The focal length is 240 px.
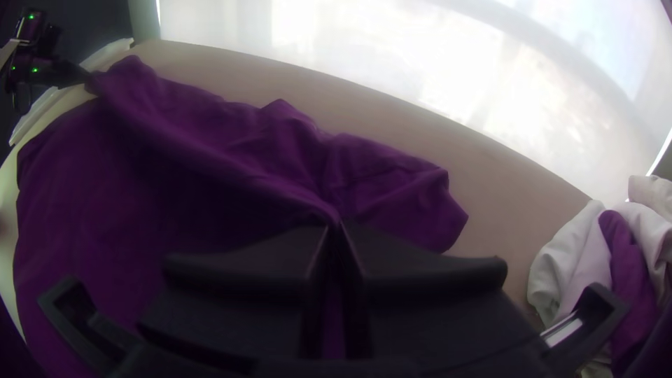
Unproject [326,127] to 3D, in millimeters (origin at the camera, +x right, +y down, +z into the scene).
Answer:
(-11, -35, 253)

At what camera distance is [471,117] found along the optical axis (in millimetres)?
475

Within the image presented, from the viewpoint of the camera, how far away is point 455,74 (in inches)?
17.45

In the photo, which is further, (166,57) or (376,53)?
(376,53)

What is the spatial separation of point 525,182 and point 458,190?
114mm

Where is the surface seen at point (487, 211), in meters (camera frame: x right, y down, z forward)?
(0.144, 0.049, 0.193)

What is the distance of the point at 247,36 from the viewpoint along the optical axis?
648 millimetres

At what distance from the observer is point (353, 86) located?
0.323 m

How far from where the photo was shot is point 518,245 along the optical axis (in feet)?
0.550

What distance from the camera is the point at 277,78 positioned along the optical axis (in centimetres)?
32.2

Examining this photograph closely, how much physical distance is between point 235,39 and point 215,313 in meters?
0.837

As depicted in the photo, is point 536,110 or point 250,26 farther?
point 250,26

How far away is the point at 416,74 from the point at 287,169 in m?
0.442

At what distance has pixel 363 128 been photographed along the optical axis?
258 mm

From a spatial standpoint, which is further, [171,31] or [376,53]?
[171,31]

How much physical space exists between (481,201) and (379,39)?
1.383 feet

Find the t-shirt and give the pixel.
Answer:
[211,148]

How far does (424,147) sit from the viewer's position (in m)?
0.247
